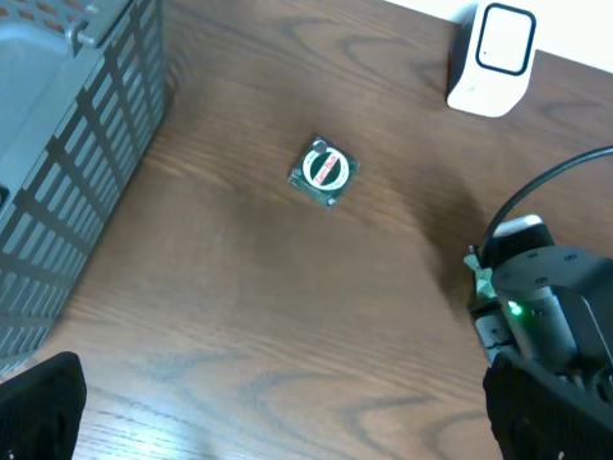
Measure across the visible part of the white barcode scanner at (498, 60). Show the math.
Real span ≈ 10.1 cm
Opposite edges: (452, 50), (530, 68)
Apparent span = √((530 - 452)² + (68 - 50)²) = 80 px
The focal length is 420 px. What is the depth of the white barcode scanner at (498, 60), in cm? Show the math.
Distance from the camera = focal length × real span / apparent span = 420 × 10.1 / 80 = 53.0 cm
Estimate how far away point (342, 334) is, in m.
0.474
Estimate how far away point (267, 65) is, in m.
0.547
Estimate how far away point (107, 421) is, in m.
0.417
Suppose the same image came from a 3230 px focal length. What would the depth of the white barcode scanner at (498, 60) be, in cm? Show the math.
Distance from the camera = focal length × real span / apparent span = 3230 × 10.1 / 80 = 407.8 cm
